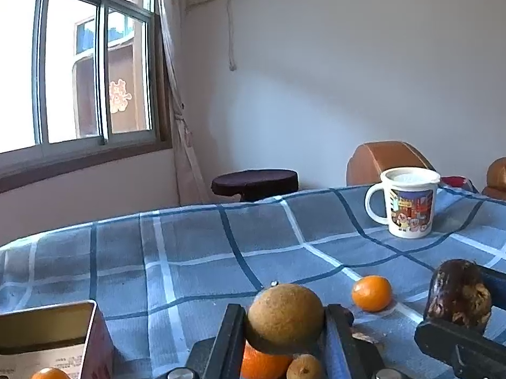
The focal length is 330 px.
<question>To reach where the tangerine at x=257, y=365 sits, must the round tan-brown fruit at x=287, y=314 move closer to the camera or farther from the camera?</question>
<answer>Farther.</answer>
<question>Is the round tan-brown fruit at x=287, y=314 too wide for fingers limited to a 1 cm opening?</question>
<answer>Yes.</answer>
